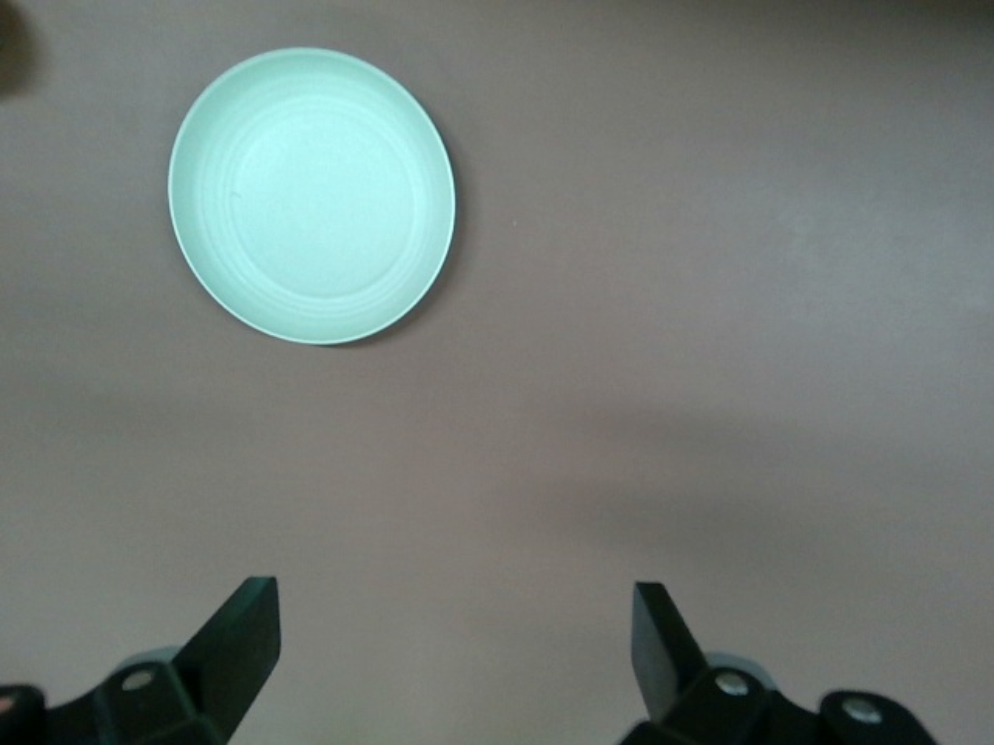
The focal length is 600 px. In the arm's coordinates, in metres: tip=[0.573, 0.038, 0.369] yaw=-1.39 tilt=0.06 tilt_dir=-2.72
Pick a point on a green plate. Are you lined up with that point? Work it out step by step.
Green plate: at (312, 190)
Going straight down, the gripper lands at: (477, 368)
Gap right in the picture ≈ -0.134 m
Gap up in the picture ≈ 0.152 m
Picture right, in the arm's axes = (cos(yaw), sin(yaw)) = (cos(-1.39), sin(-1.39)) = (0.180, -0.984)
Picture up, in the arm's axes = (-sin(yaw), cos(yaw)) = (0.984, 0.180)
Move = gap right * picture right + gap up * picture up = -0.134 * (0.180, -0.984) + 0.152 * (0.984, 0.180) = (0.125, 0.159) m
Target = tip + move = (0.573, 0.038) + (0.125, 0.159) = (0.698, 0.197) m
Distance to move = sqrt(0.125^2 + 0.159^2) = 0.202 m
Lined up (within 0.02 m)? 0.202 >= 0.02, so no
